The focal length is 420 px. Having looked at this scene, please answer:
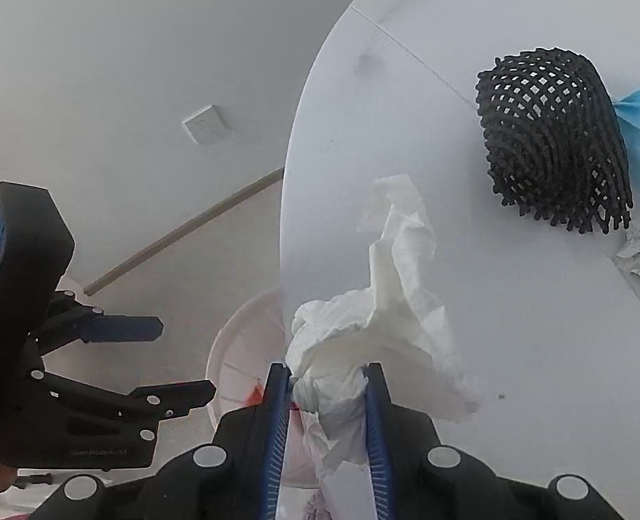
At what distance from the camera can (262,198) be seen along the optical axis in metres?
1.287

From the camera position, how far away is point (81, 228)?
108.0 cm

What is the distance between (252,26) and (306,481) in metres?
0.904

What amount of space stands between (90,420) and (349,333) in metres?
0.127

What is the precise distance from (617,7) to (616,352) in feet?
1.424

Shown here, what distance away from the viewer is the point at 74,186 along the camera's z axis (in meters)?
0.960

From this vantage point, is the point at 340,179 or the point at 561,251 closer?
the point at 561,251

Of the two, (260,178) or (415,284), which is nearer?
(415,284)

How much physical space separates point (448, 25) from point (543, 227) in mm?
250

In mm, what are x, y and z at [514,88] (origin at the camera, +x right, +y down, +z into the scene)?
(128, -114, 243)

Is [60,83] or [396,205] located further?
[60,83]

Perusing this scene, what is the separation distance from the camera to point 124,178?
1.031m

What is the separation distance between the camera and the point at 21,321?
5.06 inches

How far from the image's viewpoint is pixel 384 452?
80 mm

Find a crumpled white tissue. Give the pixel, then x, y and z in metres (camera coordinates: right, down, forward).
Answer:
[384, 300], at (0.018, 0.011, 0.119)

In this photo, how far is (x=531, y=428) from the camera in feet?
0.690

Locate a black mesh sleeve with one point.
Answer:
[550,136]

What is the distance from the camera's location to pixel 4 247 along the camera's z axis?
4.69 inches

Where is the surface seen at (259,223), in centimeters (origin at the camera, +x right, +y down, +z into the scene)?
(-17.8, -10.9, 124.9)
